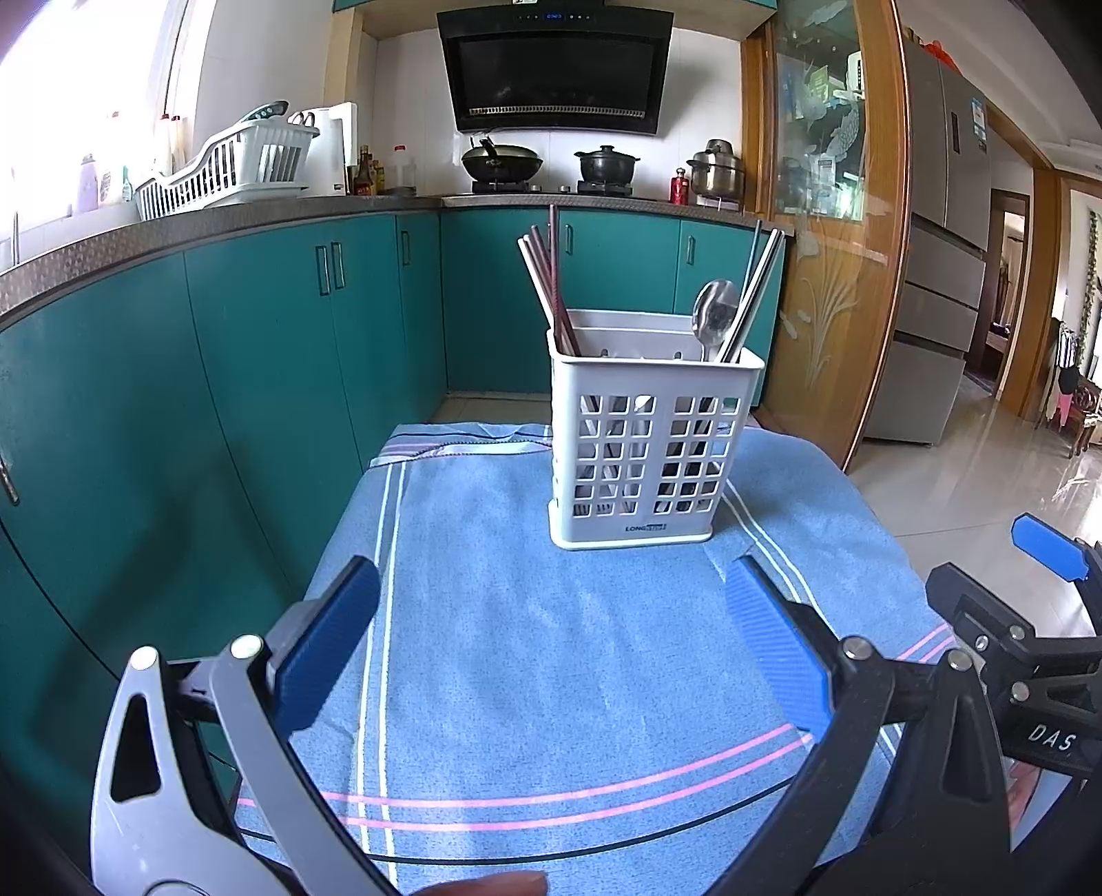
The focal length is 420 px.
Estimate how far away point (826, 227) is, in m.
1.029
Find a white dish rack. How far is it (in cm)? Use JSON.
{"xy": [254, 160], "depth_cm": 48.1}
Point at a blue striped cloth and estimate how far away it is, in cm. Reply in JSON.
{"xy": [534, 704], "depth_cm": 20.9}
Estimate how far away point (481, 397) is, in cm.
162.5
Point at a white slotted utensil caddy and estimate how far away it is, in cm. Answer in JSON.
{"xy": [648, 418], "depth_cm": 26.7}
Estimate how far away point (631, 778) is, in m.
0.167
